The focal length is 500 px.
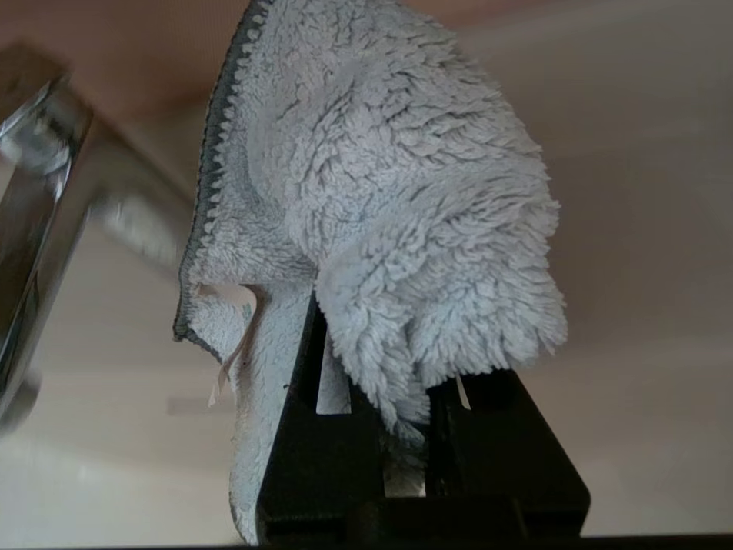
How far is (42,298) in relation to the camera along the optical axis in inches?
7.07

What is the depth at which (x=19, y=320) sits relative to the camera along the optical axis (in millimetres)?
170

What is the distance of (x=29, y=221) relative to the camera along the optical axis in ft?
0.64

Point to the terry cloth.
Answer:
(385, 191)

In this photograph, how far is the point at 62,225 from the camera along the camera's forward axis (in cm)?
19.5

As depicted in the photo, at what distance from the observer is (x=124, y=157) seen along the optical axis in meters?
0.23

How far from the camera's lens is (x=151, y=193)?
0.816ft

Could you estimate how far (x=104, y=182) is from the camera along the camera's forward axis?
221mm

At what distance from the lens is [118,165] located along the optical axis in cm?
22.8
